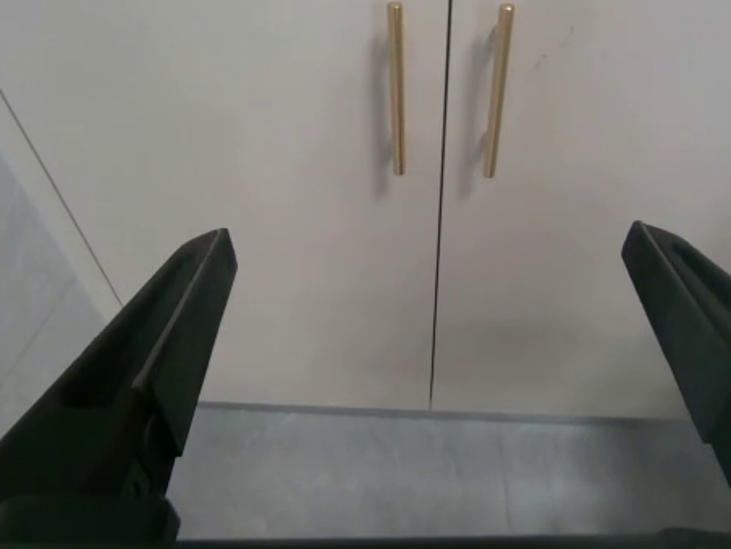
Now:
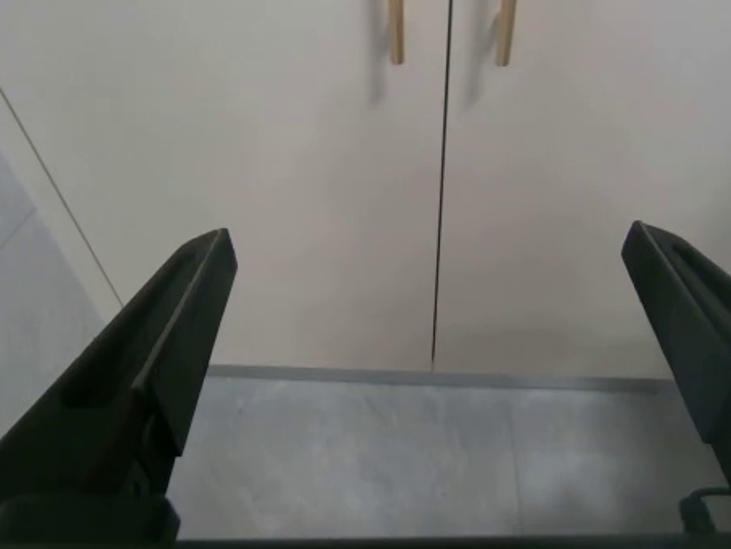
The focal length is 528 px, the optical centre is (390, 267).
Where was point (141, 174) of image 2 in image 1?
[167, 236]
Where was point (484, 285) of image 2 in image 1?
[478, 332]
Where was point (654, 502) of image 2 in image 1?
[632, 530]
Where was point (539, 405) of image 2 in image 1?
[529, 438]
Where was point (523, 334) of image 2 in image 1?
[514, 372]
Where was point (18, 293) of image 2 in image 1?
[54, 342]
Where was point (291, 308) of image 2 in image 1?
[301, 349]
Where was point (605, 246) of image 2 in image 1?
[588, 300]
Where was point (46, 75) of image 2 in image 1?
[84, 156]
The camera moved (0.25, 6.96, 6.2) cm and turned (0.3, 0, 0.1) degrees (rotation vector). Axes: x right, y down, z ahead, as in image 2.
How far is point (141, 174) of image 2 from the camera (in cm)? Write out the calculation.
Same point in image 1: (167, 236)
Lens distortion: small
With the camera's turn undone = (167, 236) rotated by (-0.3, 0, -0.1) degrees = (167, 239)
Shift in y = 239 − 174 = 65 px
Pixels from centre = 239 − 267 = -28 px
Depth = (focal length × move down − pixels from centre × move ahead) / shift = (528 × 6.96 − (-28) × 6.2) / 65 = (3674.88 − (-173.6)) / 65 = 3848.48 / 65 = 59.2 cm
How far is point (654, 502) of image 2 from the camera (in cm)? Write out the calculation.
Same point in image 1: (632, 530)
Lens distortion: small
With the camera's turn undone = (632, 530) rotated by (-0.3, 0, -0.1) degrees = (633, 533)
Shift in y = 533 − 502 = 31 px
Pixels from centre = 533 − 267 = 266 px
Depth = (focal length × move down − pixels from centre × move ahead) / shift = (528 × 6.96 − 266 × 6.2) / 31 = (3674.88 − 1649.2) / 31 = 2025.68 / 31 = 65.3 cm
